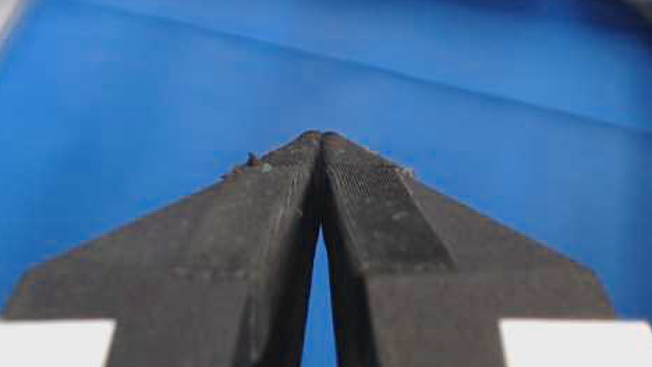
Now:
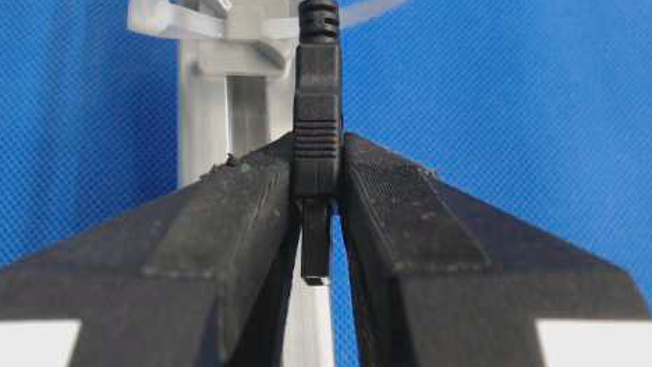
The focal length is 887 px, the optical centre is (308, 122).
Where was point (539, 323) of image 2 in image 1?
on the gripper
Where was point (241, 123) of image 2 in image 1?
out of view
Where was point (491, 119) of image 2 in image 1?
out of view
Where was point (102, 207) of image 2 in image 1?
out of view
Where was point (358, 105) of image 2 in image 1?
out of view
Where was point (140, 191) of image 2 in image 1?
out of view
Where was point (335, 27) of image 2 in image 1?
out of view
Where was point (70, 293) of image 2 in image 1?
on the gripper
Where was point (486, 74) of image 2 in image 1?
out of view
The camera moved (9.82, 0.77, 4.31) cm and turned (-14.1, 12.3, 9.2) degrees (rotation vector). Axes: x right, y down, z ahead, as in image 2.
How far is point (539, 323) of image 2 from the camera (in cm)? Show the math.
In image 1: it moves with the camera, so can't triangulate
Depth ≈ 6.9 cm
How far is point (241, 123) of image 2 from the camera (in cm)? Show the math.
In image 1: out of view, so can't triangulate
Depth ≈ 18.6 cm
